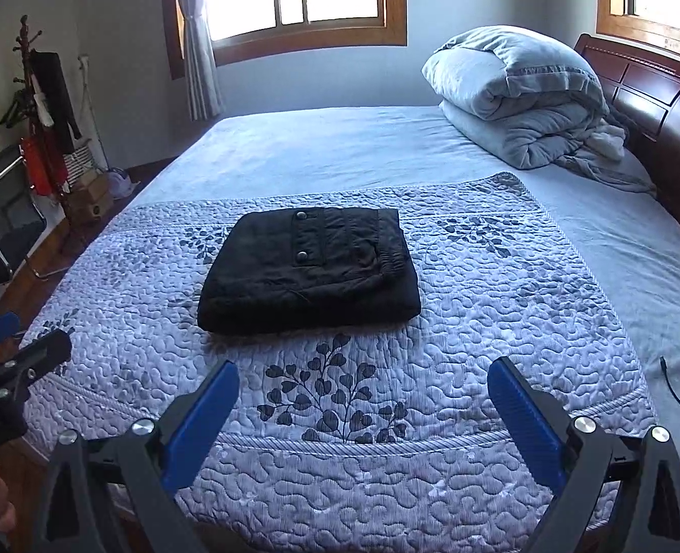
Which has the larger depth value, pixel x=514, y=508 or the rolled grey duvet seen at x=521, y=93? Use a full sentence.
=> In this photo, of pixel x=514, y=508 and the rolled grey duvet seen at x=521, y=93, the more distant one is the rolled grey duvet seen at x=521, y=93.
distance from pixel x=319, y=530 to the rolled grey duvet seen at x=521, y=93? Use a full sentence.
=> Pixel x=319, y=530 and the rolled grey duvet seen at x=521, y=93 sit about 45.8 inches from each other.
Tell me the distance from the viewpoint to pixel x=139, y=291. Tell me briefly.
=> The camera depth at pixel x=139, y=291 is 21.7 inches.
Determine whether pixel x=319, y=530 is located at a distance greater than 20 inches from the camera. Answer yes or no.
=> no
